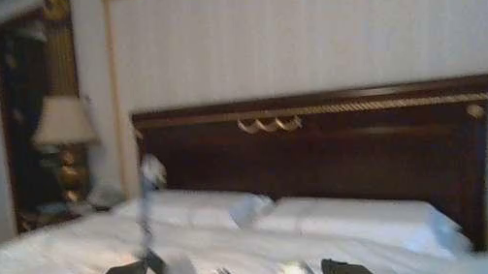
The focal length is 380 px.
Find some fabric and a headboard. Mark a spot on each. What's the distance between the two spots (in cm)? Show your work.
Fabric: at (412, 226), depth ≈ 134.1 cm
Headboard: at (402, 140), depth ≈ 168.0 cm
Difference in the image plane ≈ 36.0 cm
Depth difference = 168.0 - 134.1 = 33.9 cm
Straight-line distance = sqrt(difference in the image plane^2 + depth difference^2) = sqrt(36.0^2 + 33.9^2) = 49.4 cm
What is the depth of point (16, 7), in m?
3.095
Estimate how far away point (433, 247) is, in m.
1.266
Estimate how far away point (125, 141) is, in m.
2.649
